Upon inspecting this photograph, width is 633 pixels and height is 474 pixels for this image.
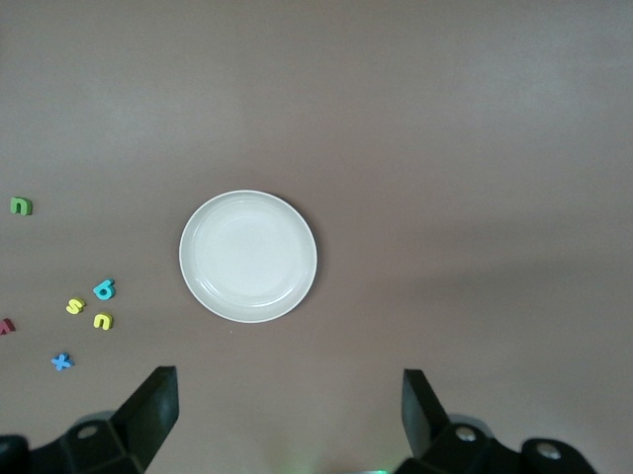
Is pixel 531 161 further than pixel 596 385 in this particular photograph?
No

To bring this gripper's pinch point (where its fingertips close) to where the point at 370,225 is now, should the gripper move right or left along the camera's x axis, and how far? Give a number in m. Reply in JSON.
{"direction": "right", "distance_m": 0.086}

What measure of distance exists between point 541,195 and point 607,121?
0.427 ft

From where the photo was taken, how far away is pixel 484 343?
1.976 ft

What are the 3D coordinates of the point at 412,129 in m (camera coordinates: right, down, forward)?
(0.131, -0.152, 0.534)

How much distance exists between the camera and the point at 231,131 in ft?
1.76

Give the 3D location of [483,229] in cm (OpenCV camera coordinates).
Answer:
(24.2, -1.3, 56.4)

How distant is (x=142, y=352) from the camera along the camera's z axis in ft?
2.00

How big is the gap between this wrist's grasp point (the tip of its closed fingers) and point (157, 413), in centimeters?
5.6

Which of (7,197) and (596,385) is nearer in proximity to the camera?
(7,197)

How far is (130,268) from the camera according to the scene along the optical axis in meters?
0.58

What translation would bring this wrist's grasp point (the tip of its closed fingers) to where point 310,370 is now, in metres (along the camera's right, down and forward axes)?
(-0.004, 0.153, 0.451)

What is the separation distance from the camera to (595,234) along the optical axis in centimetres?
56.4

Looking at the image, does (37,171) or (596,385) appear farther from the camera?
(596,385)

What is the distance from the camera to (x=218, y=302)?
0.58 meters

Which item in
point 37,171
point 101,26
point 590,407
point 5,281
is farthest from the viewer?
point 590,407

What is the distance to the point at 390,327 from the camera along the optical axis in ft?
1.96

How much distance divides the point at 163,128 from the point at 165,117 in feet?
0.05

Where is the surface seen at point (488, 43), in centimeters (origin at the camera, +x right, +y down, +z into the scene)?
(22.7, -26.2, 51.0)

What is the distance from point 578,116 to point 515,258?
0.708 ft

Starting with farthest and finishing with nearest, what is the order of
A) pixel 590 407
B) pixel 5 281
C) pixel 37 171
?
pixel 590 407 > pixel 5 281 > pixel 37 171

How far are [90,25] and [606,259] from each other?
80.8 cm

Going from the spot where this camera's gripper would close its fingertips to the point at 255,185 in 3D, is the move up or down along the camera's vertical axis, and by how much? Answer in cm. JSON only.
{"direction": "up", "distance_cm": 13.7}

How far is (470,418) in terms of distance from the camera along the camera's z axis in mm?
623

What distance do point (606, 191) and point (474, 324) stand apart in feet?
0.90

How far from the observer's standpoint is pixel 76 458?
0.10 metres

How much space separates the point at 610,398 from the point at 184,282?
71.2 centimetres
